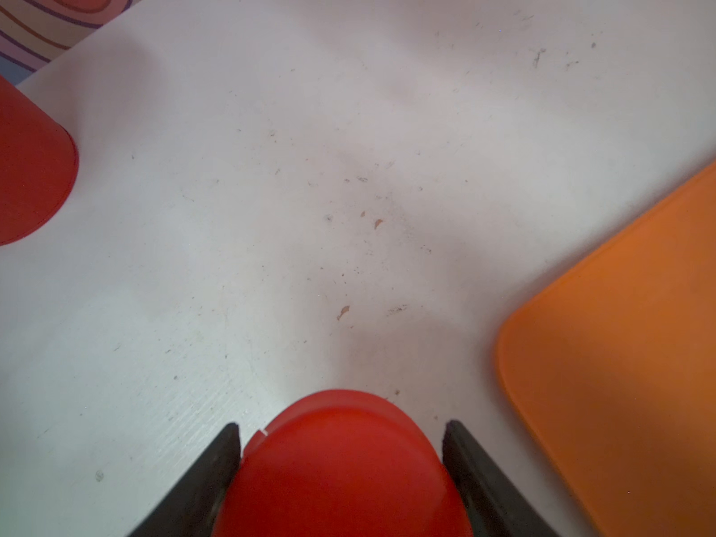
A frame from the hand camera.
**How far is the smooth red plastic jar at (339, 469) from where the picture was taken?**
about 0.07 m

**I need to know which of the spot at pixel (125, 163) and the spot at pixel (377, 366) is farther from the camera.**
the spot at pixel (125, 163)

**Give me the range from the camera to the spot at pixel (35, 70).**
about 0.29 m

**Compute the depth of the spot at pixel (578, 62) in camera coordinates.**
about 0.26 m

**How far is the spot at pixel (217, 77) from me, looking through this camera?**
about 0.25 m

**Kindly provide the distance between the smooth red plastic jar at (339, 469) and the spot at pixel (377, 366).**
about 0.12 m

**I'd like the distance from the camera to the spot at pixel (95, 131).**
about 0.24 m

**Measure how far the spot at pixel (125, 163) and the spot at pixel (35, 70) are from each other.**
about 0.20 m

